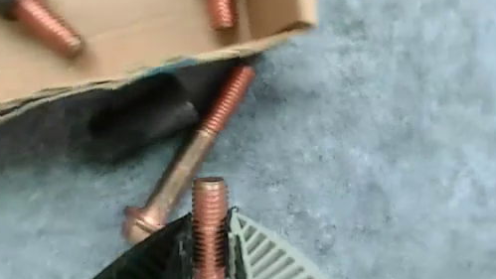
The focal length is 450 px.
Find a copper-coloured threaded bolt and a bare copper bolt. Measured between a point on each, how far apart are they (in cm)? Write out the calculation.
Copper-coloured threaded bolt: pixel (32, 13), depth ≈ 14.4 cm
Bare copper bolt: pixel (145, 220), depth ≈ 15.7 cm
Offset across the image ≈ 7.6 cm
Depth offset = 15.7 − 14.4 = 1.3 cm
Straight-line distance = √(offset across the image² + depth offset²) = √(7.6² + 1.3²) = 7.7 cm
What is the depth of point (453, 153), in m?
0.182
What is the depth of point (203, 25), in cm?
16.3
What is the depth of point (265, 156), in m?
0.173
